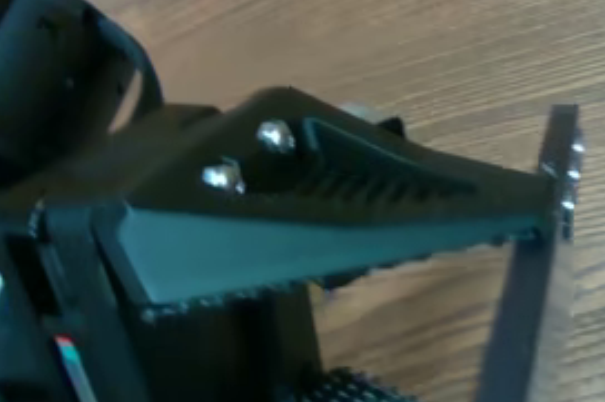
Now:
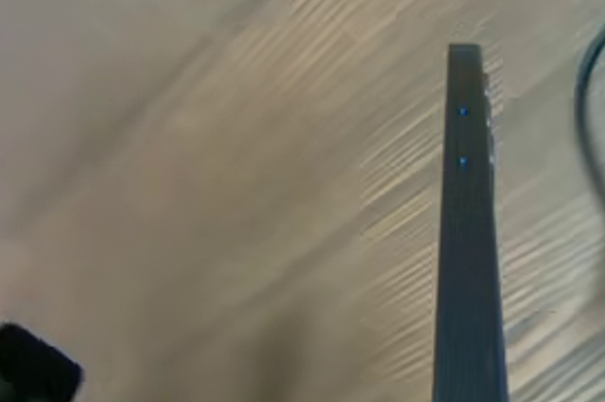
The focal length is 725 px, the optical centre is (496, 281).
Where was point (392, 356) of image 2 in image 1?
hidden
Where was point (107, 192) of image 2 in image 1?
[263, 3]
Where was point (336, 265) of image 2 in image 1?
[481, 139]
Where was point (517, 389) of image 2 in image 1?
out of view
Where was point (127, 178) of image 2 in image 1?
out of view
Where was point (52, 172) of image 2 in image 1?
out of view
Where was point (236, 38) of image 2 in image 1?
out of view
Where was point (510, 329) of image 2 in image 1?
out of view
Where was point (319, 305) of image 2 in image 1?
hidden
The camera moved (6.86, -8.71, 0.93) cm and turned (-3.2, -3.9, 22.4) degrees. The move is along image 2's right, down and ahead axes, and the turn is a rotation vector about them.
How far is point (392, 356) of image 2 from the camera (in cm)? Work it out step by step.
In image 1: hidden, so can't triangulate
Depth ≈ 36.0 cm
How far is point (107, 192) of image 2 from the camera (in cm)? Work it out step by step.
In image 1: (263, 3)
Lens distortion: small
With the camera's turn undone = (263, 3) rotated by (3.2, 3.9, -22.4) degrees = (216, 65)
Disparity in y = 65 - 192 = -127 px
Pixels from centre = 65 - 281 = -216 px
Depth = (focal length * move down - pixels from centre * move ahead) / disparity = (725 * (-8.71) - (-216) * 0.93) / (-127) = (-6314.75 - (-200.88)) / (-127) = -6113.87 / (-127) = 48.1 cm
